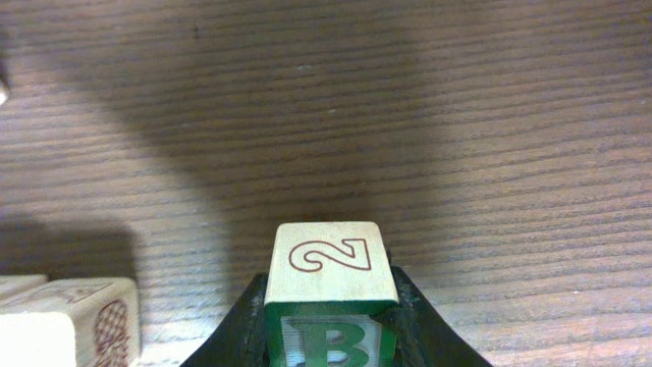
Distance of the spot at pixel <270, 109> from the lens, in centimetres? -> 11.2
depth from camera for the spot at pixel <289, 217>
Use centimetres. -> 11.1
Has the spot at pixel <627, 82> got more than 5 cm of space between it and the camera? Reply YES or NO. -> YES
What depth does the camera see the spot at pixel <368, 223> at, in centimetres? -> 9.8
